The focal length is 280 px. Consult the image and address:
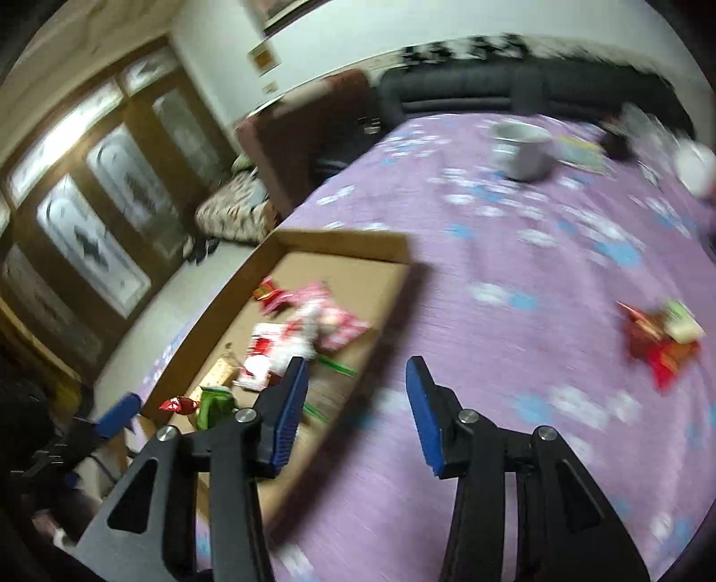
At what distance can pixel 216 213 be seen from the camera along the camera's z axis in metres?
2.252

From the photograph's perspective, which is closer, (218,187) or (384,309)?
(384,309)

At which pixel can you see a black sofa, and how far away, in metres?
(492, 94), 0.993 metres

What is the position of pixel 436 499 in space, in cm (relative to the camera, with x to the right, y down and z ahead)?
(5.2, 13.0, 13.5)

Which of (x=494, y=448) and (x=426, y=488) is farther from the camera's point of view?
(x=426, y=488)

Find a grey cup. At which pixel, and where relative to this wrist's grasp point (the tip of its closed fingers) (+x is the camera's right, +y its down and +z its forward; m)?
(524, 152), offset (0.210, -0.216, 0.133)

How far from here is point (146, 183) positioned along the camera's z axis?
7.528 feet

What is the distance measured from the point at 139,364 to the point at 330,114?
101.62 inches

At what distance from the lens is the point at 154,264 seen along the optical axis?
2.596 m

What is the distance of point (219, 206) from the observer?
89.14 inches

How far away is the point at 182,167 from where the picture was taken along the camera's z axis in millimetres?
2641

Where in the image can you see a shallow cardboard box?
(340, 237)

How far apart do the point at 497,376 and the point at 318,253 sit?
24.9 centimetres

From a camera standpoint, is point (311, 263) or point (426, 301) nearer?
point (426, 301)

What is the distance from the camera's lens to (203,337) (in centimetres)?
28.5

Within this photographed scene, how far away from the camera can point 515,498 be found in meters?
0.113

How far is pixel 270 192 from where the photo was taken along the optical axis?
1.509 m

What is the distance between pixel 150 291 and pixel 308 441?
3.407 metres

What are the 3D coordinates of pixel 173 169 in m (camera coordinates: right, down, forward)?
(-2.208, -1.543, 2.549)

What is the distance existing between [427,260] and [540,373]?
15.8 centimetres
